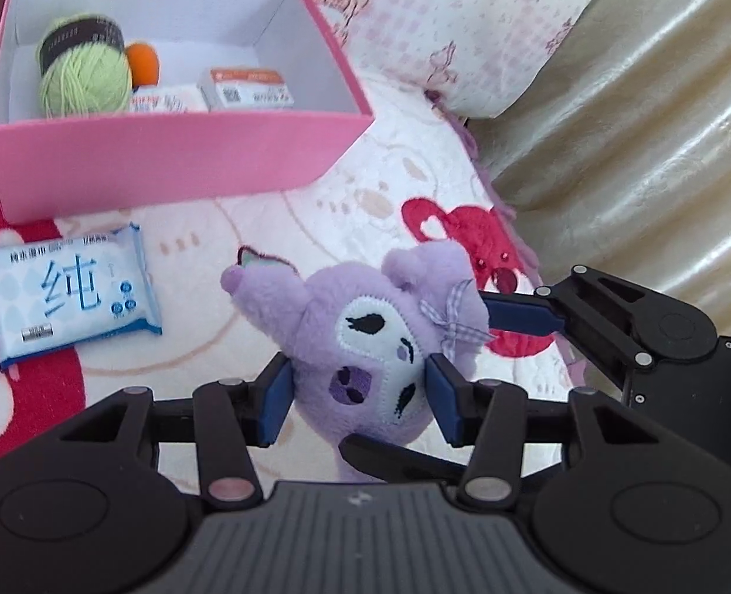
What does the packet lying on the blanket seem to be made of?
It seems to be made of thin, flexible plastic.
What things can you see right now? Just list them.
Plush toy, pink box, green yarn, orange object, small packages, blue and white packet, patterned blanket, cream fabric, gripper
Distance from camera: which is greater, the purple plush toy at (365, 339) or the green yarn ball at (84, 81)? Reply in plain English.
It's the green yarn ball.
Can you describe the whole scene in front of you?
My black gripper is holding a purple plush toy above a white blanket with red patterns. A blue and white packet lies on the blanket near an open pink box holding green yarn, something orange and small packages. Shiny cream fabric hangs on the right.
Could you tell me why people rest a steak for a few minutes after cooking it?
Resting helps the meat hold on to its juices when it is cut.
